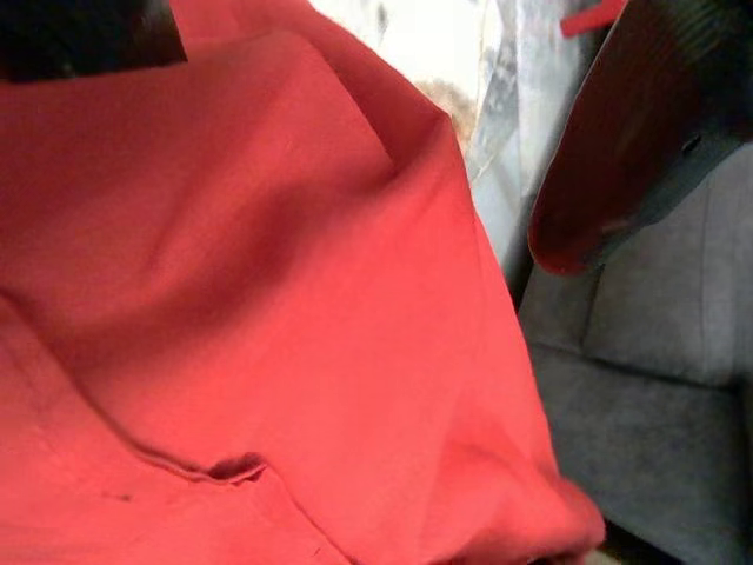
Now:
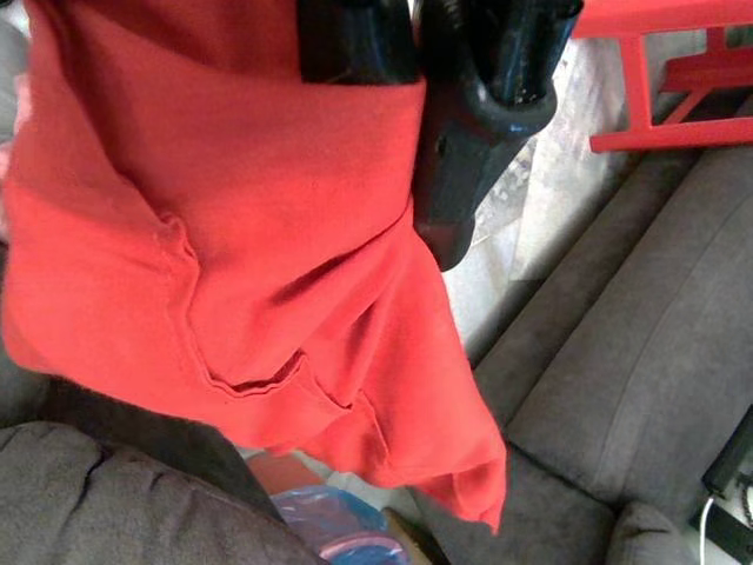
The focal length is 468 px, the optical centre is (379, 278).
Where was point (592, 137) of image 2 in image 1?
[561, 21]
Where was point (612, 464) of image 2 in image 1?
[717, 346]
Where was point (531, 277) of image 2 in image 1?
[536, 188]
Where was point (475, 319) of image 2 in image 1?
[502, 247]
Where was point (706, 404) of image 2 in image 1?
out of view
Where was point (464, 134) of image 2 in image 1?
moved
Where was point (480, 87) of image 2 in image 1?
moved
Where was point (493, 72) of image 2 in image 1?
moved
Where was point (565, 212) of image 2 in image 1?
[554, 110]
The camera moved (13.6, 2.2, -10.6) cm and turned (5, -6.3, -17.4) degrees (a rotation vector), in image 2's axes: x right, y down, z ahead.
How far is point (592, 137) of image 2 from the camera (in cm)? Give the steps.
In image 1: (561, 21)
Lens distortion: small
With the camera's turn undone = (561, 21) rotated by (-5, 6.3, 17.4) degrees = (679, 132)
Disparity in x = 679 − 592 = 87 px
Pixels from centre = 679 − 379 = 300 px
Depth = (focal length × move right − pixels from centre × move ahead) / disparity = (468 × 13.6 − 300 × (-10.6)) / 87 = (6364.8 − (-3180)) / 87 = 9544.8 / 87 = 109.7 cm
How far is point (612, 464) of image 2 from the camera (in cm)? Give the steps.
In image 1: (717, 346)
Lens distortion: small
With the camera's turn undone = (717, 346) rotated by (-5, 6.3, 17.4) degrees = (765, 515)
Disparity in x = 765 − 612 = 153 px
Pixels from centre = 765 − 379 = 386 px
Depth = (focal length × move right − pixels from centre × move ahead) / disparity = (468 × 13.6 − 386 × (-10.6)) / 153 = (6364.8 − (-4091.6)) / 153 = 10456.4 / 153 = 68.3 cm
